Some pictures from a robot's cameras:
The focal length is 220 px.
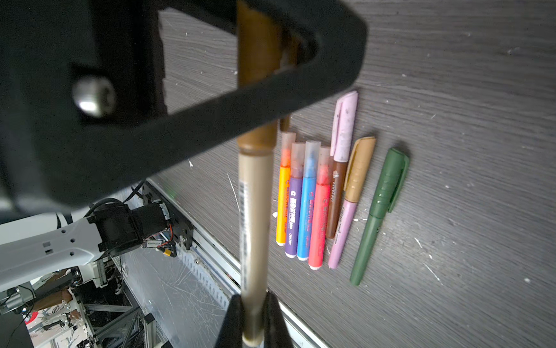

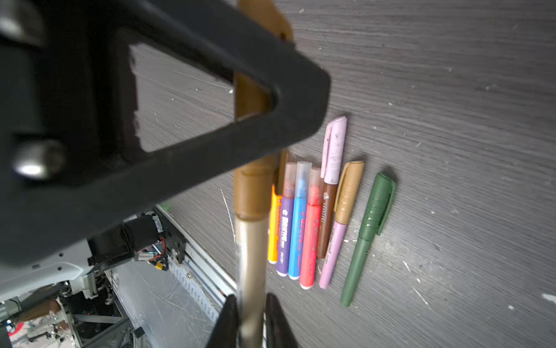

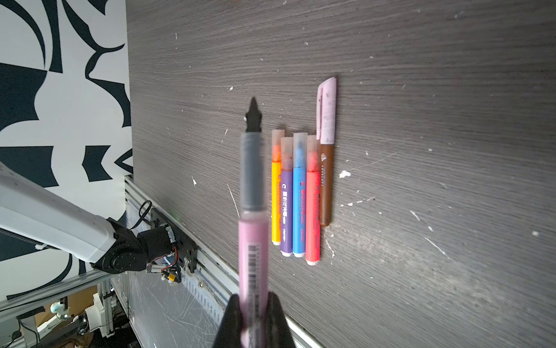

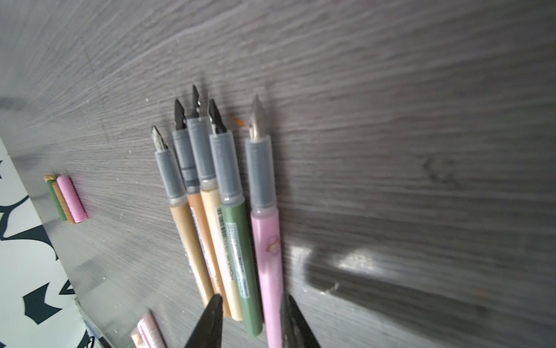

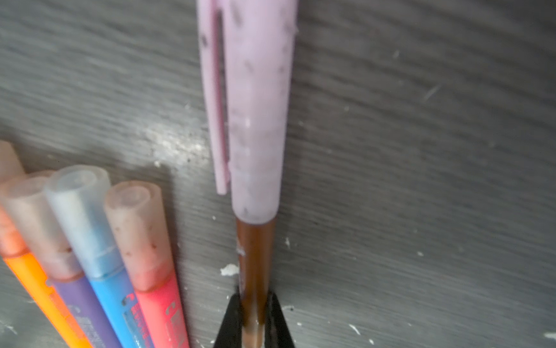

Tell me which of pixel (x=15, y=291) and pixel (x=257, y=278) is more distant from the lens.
pixel (x=15, y=291)
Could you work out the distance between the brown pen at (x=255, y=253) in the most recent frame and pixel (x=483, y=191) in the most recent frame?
About 6.6 centimetres, straight-line.
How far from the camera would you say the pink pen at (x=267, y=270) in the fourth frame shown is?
Approximately 9.7 centimetres.
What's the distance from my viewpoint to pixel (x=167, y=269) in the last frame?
I'd estimate 7.2 centimetres.
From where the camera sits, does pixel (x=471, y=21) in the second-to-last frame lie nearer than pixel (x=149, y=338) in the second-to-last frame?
yes
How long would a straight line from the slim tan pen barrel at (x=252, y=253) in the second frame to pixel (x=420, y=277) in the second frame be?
~18.7 centimetres
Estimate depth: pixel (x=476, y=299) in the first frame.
About 18.7 centimetres.
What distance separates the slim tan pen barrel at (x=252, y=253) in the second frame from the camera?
Close to 7.4 centimetres.
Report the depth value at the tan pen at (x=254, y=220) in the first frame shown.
It's 7.0 centimetres away.
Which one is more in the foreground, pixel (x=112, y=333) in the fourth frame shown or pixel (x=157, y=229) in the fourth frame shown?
Pixel (x=157, y=229) in the fourth frame shown is closer.
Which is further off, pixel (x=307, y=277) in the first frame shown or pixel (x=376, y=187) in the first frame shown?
Pixel (x=307, y=277) in the first frame shown is deeper.
